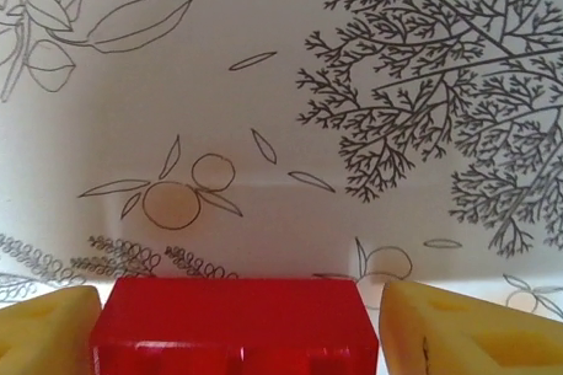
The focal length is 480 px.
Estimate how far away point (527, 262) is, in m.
0.100
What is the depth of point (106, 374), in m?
0.080
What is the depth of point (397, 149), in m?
0.094
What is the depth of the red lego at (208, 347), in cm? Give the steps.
Physical size ~ 4.8 cm
Opposite edges: (92, 347), (377, 347)
Size in the image = 377 - 92 = 285 px
Distance = focal length * physical size / size in the image = 480 * 4.8 / 285 = 8.1 cm
